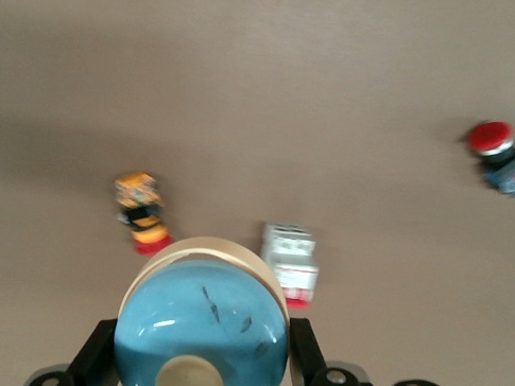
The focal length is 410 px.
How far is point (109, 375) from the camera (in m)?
0.138
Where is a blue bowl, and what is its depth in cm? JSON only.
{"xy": [201, 332], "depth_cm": 11.7}
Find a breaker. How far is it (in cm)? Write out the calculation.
Position in the image: (291, 260)
Edge pixels: (290, 225), (290, 306)
Span in the image = 306 - 225 = 81 px
Physical span ≈ 8.2 cm
Depth = focal length * physical span / span in the image = 410 * 8.2 / 81 = 41.5 cm
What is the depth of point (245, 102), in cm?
39.4
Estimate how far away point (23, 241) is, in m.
0.421
